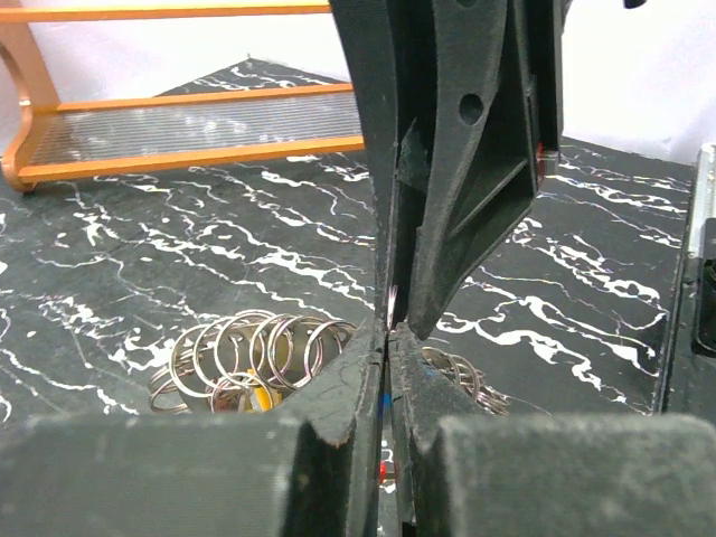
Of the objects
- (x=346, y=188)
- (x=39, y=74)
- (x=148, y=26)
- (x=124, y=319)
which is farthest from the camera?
(x=148, y=26)

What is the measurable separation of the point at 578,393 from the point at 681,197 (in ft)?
1.076

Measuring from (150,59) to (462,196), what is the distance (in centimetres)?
69.4

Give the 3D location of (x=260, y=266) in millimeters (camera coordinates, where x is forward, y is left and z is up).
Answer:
(426, 83, 1)

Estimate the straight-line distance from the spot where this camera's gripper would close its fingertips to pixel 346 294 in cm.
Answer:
25.0

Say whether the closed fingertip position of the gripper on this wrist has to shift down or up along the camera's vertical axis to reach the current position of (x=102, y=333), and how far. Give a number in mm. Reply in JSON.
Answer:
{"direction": "down", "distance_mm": 29}

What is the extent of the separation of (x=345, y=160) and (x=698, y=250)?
380 mm

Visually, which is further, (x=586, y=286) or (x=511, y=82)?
(x=586, y=286)

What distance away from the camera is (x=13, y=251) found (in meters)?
0.445

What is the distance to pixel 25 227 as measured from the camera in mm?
473

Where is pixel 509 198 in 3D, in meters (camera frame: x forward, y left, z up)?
(0.194, -0.062, 0.029)

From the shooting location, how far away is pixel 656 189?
1.721ft

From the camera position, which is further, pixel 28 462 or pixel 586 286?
pixel 586 286

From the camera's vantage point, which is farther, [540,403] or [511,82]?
[540,403]

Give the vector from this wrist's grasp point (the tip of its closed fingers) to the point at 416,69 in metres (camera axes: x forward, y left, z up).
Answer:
(0.016, -0.011, 0.087)

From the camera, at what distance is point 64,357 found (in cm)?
35.4

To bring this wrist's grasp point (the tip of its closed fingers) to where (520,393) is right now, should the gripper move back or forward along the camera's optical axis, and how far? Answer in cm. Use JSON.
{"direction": "forward", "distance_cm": 17.4}

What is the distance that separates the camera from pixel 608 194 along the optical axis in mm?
516

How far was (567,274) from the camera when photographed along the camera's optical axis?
41.5 centimetres

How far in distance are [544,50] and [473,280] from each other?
10.47 inches

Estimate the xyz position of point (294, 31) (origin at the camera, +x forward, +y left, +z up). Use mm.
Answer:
(781, 99, 378)

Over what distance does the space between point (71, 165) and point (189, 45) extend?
33.7 cm

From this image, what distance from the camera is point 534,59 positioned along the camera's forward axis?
16.3cm

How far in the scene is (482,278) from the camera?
1.355 feet

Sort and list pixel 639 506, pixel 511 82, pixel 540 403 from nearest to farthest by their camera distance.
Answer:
1. pixel 639 506
2. pixel 511 82
3. pixel 540 403

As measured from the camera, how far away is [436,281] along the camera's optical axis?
16.9 centimetres

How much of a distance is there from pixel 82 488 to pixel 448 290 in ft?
0.489
